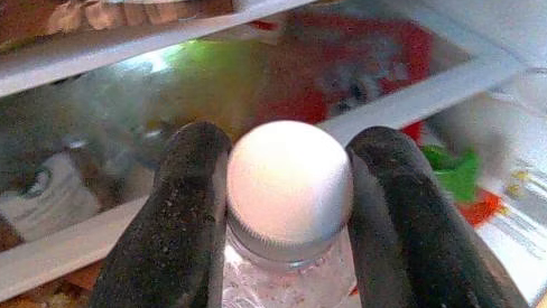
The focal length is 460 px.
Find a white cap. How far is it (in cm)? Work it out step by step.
Pixel: (288, 169)
Endpoints: (290, 121), (290, 261)
Apparent size = 261 - 121 = 140 px
Physical size ≈ 2.9 cm
Distance from the camera = focal length × physical size / apparent size = 460 × 2.9 / 140 = 9.5 cm
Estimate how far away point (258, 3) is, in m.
0.163
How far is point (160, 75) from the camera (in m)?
0.341
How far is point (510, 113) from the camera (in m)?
0.351
